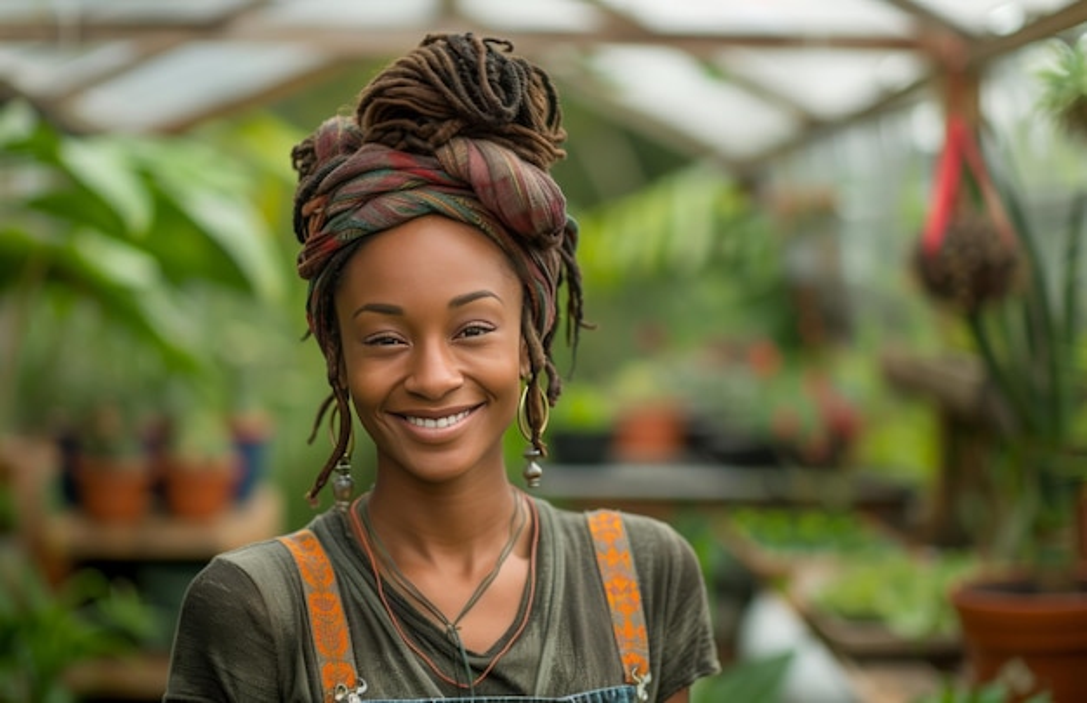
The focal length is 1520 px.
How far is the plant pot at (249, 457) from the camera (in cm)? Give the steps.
Edge pixels: (242, 413), (245, 501)
Real size ~ 25.2 cm
Size in the image = sqrt((245 - 242)**2 + (501 - 413)**2) = 88 px
Depth = focal length * real size / size in the image = 1520 * 25.2 / 88 = 435.3 cm
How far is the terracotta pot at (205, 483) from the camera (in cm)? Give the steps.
Edge pixels: (166, 476), (235, 476)
Real size ~ 18.8 cm
Size in the image = 235 - 166 = 69 px
Depth = focal length * real size / size in the image = 1520 * 18.8 / 69 = 414.1 cm
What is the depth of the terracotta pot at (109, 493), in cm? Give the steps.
Edge pixels: (79, 483), (150, 484)
Real size ~ 19.1 cm
Size in the image = sqrt((150 - 79)**2 + (484 - 483)**2) = 71 px
Depth = focal length * real size / size in the image = 1520 * 19.1 / 71 = 408.9 cm
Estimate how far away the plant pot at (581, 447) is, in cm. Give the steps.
Edge pixels: (550, 446), (611, 447)
Real size ~ 24.7 cm
Size in the image = sqrt((611 - 550)**2 + (447 - 446)**2) = 61 px
Depth = focal length * real size / size in the image = 1520 * 24.7 / 61 = 615.5 cm
